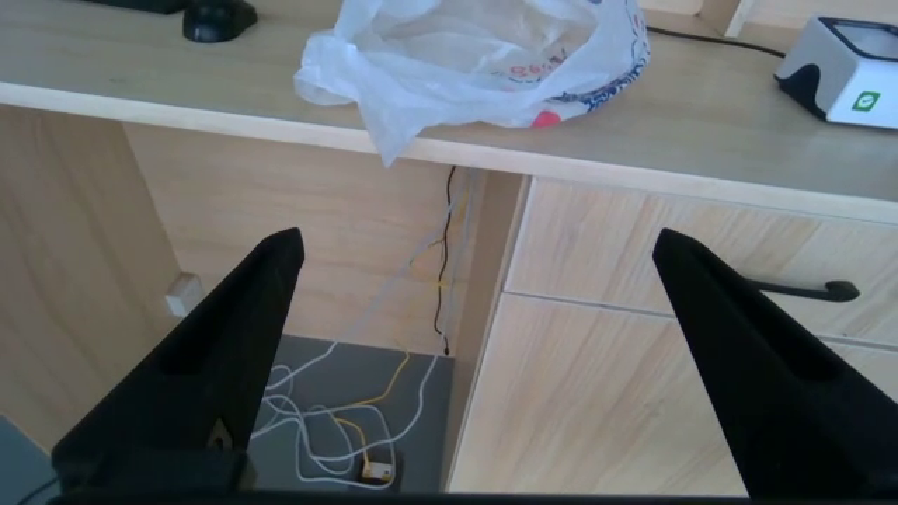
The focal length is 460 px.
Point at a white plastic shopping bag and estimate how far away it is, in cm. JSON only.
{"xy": [477, 56], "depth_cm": 45.7}
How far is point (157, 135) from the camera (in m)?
0.932
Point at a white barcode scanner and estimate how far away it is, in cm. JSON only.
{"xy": [842, 70], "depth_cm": 43.6}
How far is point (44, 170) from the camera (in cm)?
77.8
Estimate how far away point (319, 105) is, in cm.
37.7
